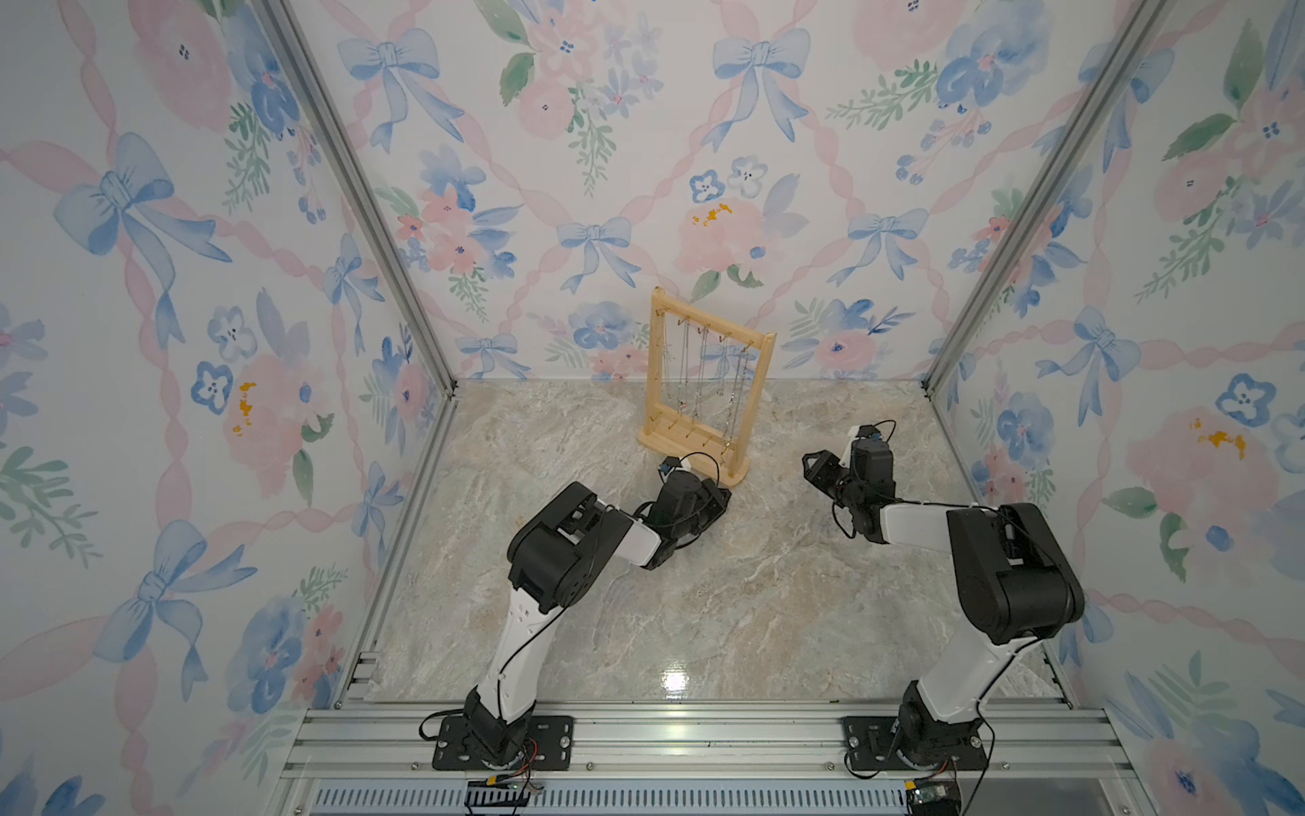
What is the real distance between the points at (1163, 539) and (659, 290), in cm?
80.8
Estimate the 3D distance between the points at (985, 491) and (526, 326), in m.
1.063
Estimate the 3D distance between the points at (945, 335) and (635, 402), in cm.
72.9
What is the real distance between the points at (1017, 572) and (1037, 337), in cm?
62.3
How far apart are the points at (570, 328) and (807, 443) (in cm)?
59.2
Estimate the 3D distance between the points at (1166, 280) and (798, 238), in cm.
54.0
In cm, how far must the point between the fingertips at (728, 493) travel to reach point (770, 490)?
9.6
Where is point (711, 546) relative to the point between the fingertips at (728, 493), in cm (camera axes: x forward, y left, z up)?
-4.2, 3.8, -9.6
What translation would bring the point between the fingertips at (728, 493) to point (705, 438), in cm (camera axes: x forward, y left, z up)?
1.3, 4.5, 10.8
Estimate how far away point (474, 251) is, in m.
1.007
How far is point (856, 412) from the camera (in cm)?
117.7
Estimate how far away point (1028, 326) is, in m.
0.958
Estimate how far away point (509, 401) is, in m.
1.199
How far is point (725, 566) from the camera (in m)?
0.940
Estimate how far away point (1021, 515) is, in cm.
54.1
